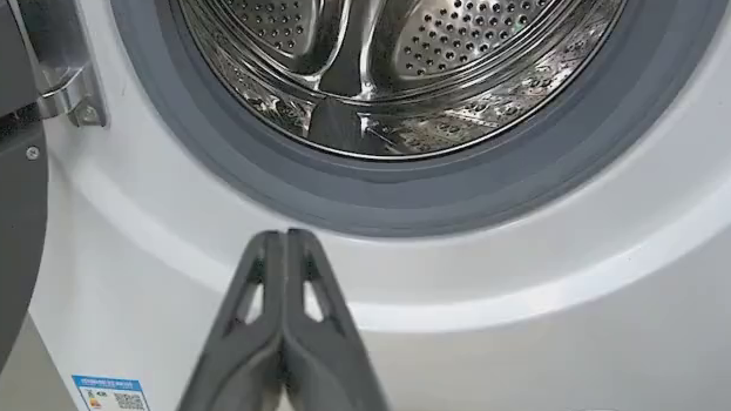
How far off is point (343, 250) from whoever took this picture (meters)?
approximately 0.443 m
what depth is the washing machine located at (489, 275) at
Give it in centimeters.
approximately 44.8 cm
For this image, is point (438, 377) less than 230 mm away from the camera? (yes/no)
no
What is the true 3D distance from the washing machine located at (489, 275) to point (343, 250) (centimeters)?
approximately 11.2 cm
